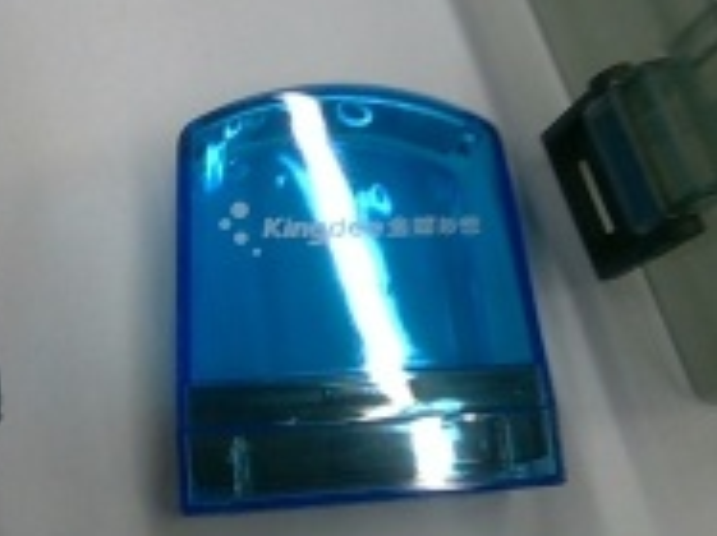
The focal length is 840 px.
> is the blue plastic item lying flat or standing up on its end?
it looks like it's lying flat with its printed face up.
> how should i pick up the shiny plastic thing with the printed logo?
grip it gently by its two side edges, since the glossy plastic could be slippery or get scratched.
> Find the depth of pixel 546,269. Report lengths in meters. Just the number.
0.14
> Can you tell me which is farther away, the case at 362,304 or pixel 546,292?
pixel 546,292
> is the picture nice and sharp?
no, it's rather soft and blurry, so the fine details are hard to make out.
